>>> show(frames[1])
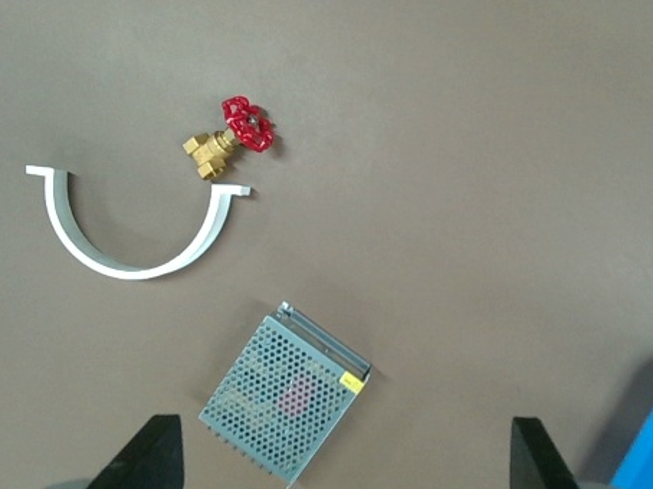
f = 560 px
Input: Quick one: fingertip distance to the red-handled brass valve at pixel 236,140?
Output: 35.2 centimeters
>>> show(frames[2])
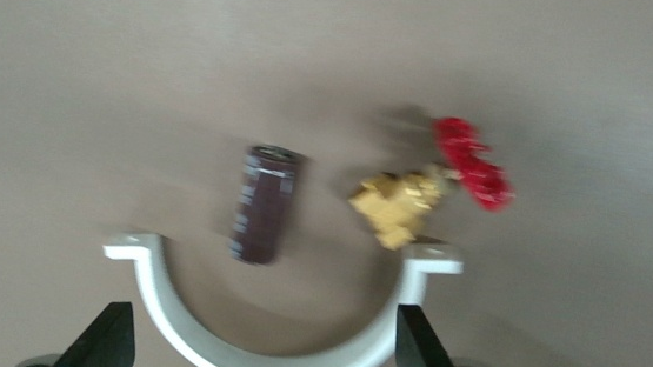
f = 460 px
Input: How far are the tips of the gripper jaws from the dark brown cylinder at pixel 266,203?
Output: 9.2 centimeters
